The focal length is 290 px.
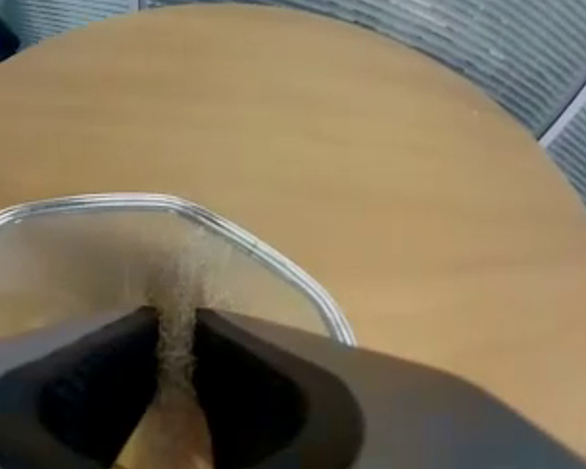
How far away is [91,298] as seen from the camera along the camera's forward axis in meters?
0.147

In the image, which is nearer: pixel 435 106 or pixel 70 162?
pixel 70 162

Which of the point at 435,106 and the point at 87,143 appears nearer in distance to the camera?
the point at 87,143

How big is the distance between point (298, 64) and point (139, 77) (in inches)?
8.60

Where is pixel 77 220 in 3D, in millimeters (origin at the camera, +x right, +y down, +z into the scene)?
(-143, -4, 161)

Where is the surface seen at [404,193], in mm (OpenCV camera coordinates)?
(110, -37, 298)

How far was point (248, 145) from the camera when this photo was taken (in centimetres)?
25.5

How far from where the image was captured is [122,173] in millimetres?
193

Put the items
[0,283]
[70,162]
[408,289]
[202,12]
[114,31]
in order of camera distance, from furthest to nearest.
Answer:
[202,12] → [114,31] → [408,289] → [70,162] → [0,283]

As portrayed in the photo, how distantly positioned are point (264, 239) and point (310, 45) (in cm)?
35.6

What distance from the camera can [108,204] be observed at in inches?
6.72

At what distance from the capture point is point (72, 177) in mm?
174

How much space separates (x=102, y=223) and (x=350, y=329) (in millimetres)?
182

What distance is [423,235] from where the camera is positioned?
0.914 ft

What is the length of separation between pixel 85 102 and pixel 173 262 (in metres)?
0.189

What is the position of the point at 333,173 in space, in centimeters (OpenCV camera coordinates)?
(3.8, -5.4, 27.5)

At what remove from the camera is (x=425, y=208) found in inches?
11.72

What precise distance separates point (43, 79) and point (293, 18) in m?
0.446

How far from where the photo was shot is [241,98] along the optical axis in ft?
0.933

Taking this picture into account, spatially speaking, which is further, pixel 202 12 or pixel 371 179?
pixel 202 12

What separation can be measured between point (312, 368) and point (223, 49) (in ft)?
1.261

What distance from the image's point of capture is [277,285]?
20.2cm

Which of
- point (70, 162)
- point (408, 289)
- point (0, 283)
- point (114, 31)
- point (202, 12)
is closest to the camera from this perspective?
point (0, 283)
